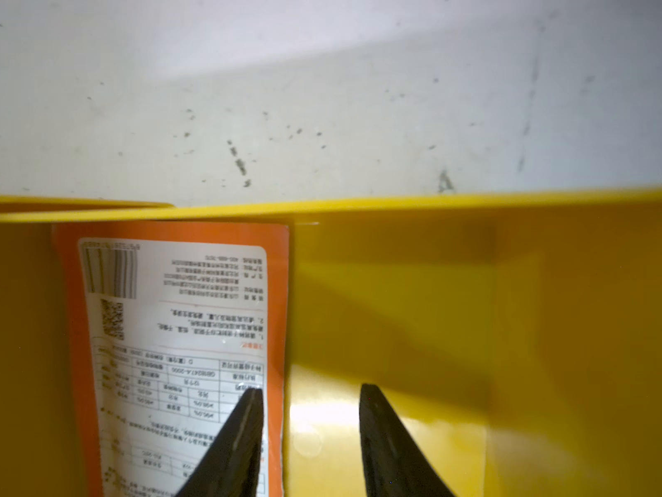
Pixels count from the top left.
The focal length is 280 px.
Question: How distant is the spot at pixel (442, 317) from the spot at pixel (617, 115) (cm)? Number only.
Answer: 7.4

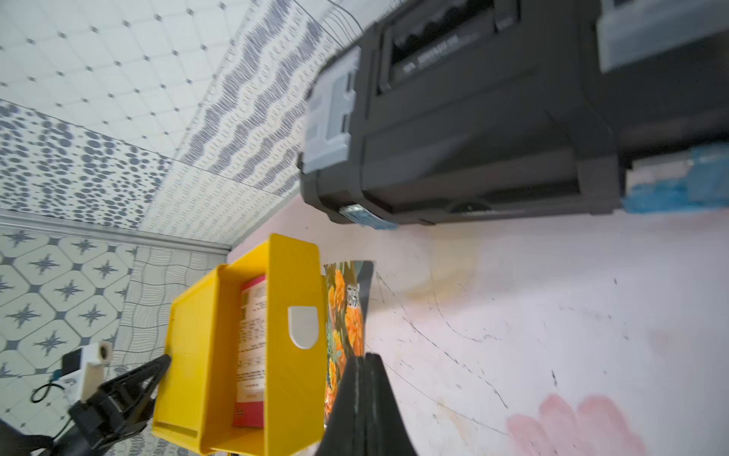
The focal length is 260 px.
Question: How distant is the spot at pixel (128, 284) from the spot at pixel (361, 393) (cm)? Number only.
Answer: 94.9

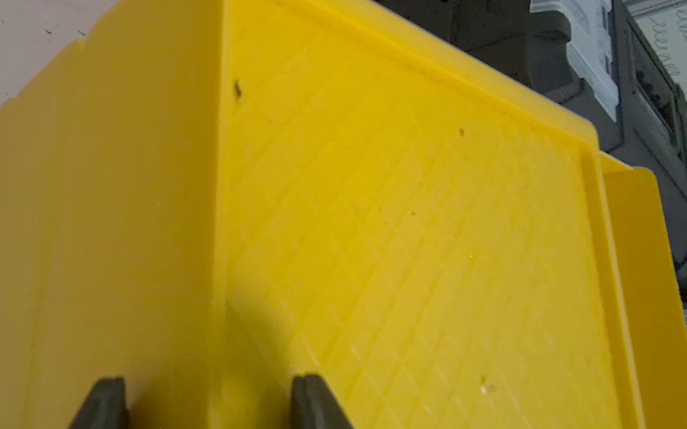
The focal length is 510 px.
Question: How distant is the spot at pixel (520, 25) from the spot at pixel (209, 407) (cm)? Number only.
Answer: 37.4

